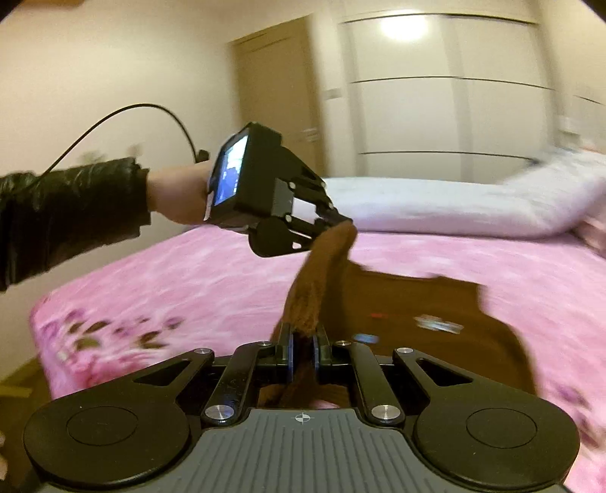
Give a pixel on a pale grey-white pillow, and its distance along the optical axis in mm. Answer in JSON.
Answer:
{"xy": [436, 205], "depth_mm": 889}

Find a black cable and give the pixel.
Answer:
(144, 105)

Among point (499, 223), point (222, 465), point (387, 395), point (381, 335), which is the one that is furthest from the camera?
point (499, 223)

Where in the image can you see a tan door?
[277, 87]

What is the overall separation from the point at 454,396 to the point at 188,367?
0.252 ft

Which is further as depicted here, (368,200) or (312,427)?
(368,200)

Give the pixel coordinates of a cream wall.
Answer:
(95, 76)

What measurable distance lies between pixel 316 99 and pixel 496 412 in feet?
10.369

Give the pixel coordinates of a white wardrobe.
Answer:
(447,95)

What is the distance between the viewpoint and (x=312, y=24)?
7.322ft

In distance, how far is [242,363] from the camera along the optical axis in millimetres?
82

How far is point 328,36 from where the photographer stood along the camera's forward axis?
7.384 ft

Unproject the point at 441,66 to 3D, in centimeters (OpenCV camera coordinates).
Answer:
(129.9, -198.5, 203.5)

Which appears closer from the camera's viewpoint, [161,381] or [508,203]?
[161,381]

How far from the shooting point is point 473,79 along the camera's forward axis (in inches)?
77.42

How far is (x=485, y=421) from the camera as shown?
0.050 meters

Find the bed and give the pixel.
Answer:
[189, 273]

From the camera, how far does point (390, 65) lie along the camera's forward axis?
2.217m

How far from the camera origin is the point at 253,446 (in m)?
0.048

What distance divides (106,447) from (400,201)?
3.299 feet

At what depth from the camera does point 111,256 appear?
1297 mm

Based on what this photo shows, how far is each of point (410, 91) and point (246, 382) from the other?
3025 mm

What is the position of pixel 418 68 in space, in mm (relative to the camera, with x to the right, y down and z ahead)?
(1085, -1977, 2134)
